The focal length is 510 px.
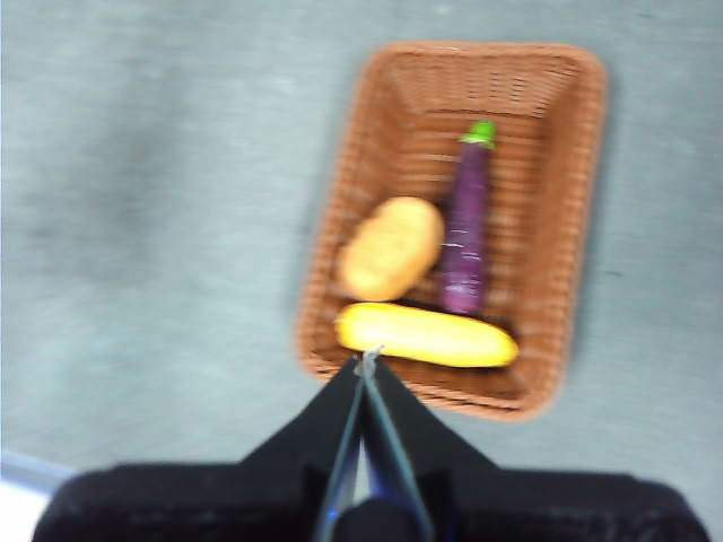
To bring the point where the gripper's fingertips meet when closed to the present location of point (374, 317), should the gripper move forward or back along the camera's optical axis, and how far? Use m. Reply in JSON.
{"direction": "forward", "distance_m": 0.274}

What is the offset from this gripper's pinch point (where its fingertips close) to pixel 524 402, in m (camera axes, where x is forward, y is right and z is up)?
(0.225, 0.104, -0.061)

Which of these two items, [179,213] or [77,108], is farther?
[77,108]

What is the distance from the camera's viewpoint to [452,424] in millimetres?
419

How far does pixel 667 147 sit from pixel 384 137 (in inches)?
9.47

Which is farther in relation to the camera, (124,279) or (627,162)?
(124,279)

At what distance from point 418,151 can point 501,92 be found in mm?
88

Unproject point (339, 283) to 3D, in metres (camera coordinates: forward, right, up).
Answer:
(0.420, -0.026, -0.012)

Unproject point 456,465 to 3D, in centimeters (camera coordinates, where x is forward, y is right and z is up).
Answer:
(8.0, 1.4, -3.1)

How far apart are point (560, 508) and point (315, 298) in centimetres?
35.2

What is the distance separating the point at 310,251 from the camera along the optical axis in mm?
480

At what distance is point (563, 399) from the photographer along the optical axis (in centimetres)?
40.4

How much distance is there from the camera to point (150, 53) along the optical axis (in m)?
0.585

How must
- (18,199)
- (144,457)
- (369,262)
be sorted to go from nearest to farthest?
(369,262) < (144,457) < (18,199)

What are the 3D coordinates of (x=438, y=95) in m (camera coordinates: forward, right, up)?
(0.466, 0.062, 0.159)

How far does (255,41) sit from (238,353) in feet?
1.108

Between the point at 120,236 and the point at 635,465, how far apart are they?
51.2 centimetres

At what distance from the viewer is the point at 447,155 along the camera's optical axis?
0.468m

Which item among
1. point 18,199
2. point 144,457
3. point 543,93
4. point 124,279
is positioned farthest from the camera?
point 18,199

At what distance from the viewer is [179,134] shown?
1.791 ft

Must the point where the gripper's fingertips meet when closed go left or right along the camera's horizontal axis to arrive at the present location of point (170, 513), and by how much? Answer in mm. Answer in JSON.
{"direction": "left", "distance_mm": 22}

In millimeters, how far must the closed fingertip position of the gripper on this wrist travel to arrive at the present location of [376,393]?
16

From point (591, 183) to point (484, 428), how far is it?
0.746ft

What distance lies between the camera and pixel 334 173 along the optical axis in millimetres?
496

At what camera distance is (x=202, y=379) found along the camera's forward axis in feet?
1.545

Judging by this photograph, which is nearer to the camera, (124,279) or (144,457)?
(144,457)

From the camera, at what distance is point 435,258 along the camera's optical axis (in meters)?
0.415
